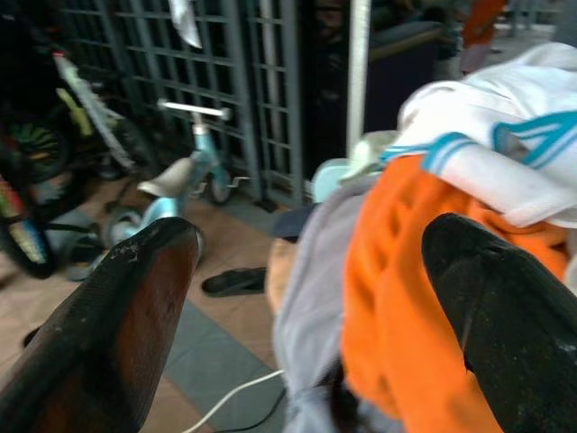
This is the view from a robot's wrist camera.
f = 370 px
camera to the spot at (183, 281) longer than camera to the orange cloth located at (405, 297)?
no
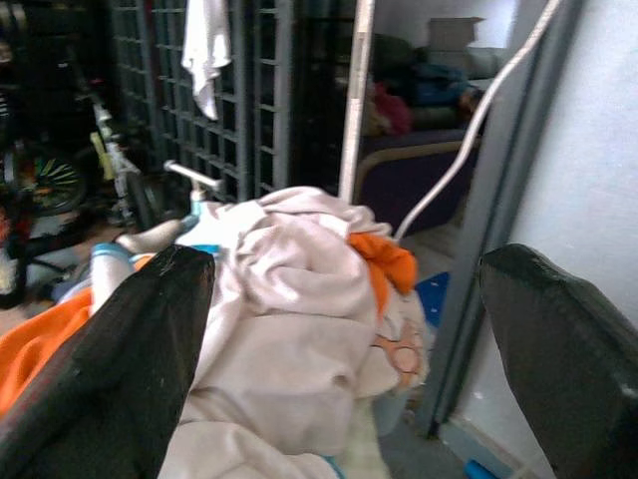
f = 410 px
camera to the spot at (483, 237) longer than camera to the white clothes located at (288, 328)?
yes
